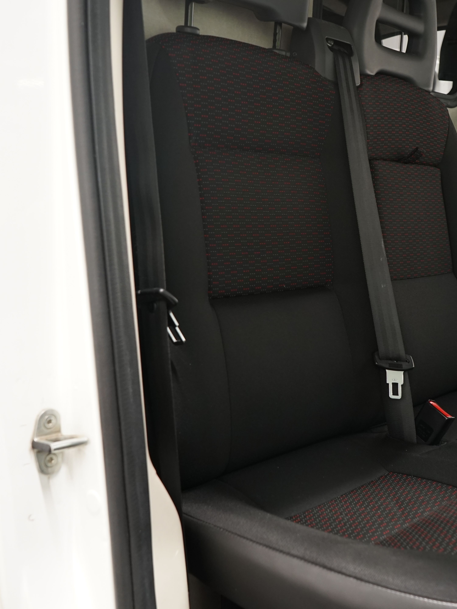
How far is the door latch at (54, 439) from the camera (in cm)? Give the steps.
Edge pixels: (43, 473), (83, 436)
Real size ~ 6.0 cm
Apparent size = sqrt((83 - 43)**2 + (473 - 436)**2) = 54 px
Focal length ~ 740 px
Distance from the camera = focal length * real size / apparent size = 740 * 6.0 / 54 = 82.2 cm
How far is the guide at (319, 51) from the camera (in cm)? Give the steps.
Edge pixels: (290, 51), (354, 51)
Real size ~ 11.4 cm
Apparent size = 354 - 290 = 64 px
Distance from the camera = focal length * real size / apparent size = 740 * 11.4 / 64 = 131.8 cm
